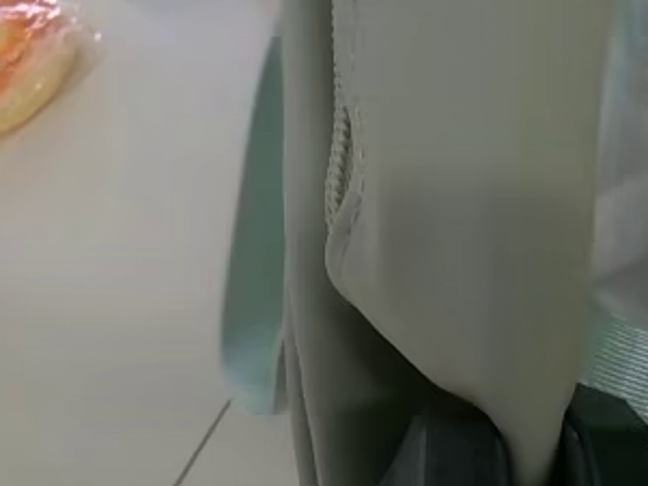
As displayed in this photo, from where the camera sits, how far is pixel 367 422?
0.302ft

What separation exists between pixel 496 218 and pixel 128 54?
40.8cm

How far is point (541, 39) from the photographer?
7.6 cm

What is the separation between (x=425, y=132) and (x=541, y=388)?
0.083 feet

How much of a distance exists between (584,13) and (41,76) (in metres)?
0.403

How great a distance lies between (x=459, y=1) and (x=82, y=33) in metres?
0.429

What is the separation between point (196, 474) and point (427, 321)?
8.90 inches

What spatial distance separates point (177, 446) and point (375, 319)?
22.7 centimetres

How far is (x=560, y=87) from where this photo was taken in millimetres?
74

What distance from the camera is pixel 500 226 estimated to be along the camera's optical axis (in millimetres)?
73

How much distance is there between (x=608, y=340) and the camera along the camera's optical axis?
0.306ft

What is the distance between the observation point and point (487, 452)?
7.0 centimetres

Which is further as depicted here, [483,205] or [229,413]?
[229,413]

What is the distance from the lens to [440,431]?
73 millimetres

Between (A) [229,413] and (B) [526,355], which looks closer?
(B) [526,355]

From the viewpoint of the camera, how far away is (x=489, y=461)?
6.9 centimetres

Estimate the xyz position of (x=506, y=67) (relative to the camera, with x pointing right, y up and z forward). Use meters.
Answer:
(0.016, 0.015, 0.076)

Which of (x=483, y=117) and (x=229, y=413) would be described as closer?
(x=483, y=117)

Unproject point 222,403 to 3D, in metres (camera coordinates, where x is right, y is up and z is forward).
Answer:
(-0.035, -0.056, 0.298)

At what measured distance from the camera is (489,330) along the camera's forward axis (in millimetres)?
73

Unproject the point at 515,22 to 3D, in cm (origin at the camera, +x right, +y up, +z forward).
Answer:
(1.7, 1.9, 7.7)
